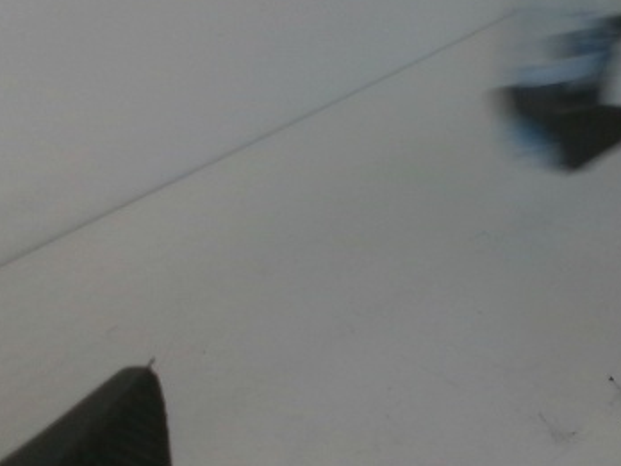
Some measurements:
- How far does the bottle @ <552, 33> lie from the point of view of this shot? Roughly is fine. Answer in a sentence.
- Along the camera's viewing axis, the bottle @ <552, 33> is 468 millimetres out.
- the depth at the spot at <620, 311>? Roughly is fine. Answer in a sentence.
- In camera coordinates, the spot at <620, 311> has a depth of 518 millimetres.
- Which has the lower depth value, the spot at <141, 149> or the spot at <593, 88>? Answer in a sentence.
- Between the spot at <141, 149> and the spot at <593, 88>, the one that comes first in depth is the spot at <593, 88>.
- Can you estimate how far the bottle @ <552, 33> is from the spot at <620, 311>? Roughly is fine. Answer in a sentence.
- From the spot at <620, 311> to the bottle @ <552, 33> it is 189 millimetres.
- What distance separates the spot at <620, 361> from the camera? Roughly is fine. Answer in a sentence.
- The camera is separated from the spot at <620, 361> by 494 millimetres.
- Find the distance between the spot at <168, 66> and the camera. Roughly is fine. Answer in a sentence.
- The z-distance from the camera to the spot at <168, 66> is 627 millimetres.
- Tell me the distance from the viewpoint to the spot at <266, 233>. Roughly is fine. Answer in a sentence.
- From the viewpoint of this photo, the spot at <266, 233> is 636 millimetres away.
